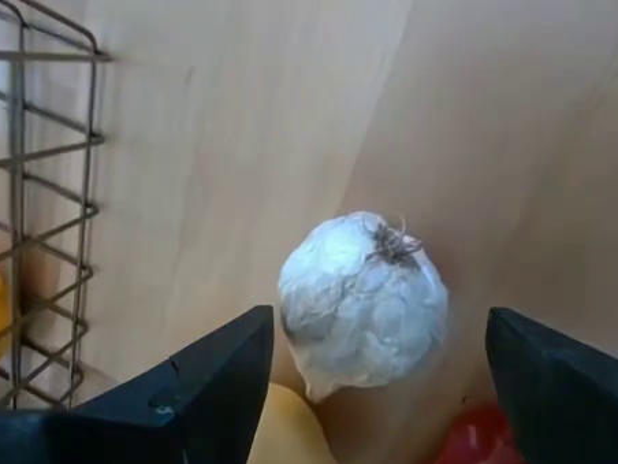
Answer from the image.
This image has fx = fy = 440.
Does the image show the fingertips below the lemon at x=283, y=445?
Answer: no
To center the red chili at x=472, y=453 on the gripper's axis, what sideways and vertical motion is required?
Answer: right: 3.5 centimetres, then down: 4.9 centimetres
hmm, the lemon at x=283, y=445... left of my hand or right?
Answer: left
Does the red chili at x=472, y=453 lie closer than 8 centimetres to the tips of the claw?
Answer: yes
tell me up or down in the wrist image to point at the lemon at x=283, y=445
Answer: down
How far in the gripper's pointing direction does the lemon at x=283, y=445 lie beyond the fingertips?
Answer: 1.1 centimetres
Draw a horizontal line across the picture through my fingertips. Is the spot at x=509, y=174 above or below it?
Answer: above
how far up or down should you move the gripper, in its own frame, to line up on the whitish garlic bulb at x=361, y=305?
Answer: up: 0.6 centimetres
